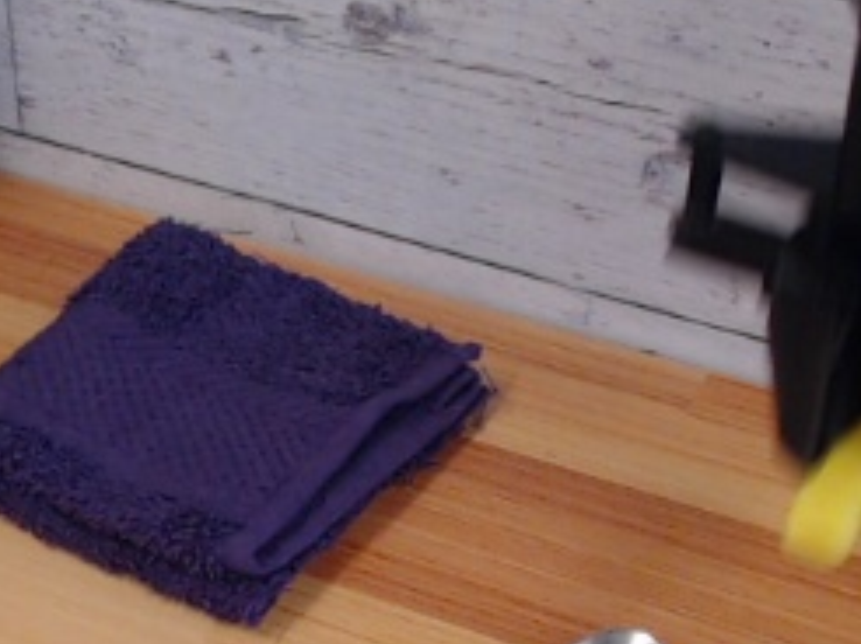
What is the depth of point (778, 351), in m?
0.424
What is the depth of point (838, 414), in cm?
43.7
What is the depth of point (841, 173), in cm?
39.5
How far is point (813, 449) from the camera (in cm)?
43.4
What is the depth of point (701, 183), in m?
0.427
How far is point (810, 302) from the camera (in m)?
0.412
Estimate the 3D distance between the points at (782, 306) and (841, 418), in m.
0.035
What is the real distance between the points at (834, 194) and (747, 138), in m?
0.024
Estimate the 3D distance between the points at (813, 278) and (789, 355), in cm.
2.0
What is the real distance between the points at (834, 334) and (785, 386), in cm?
1.7
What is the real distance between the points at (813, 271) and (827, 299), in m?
0.006
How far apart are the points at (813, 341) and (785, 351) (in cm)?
0.7
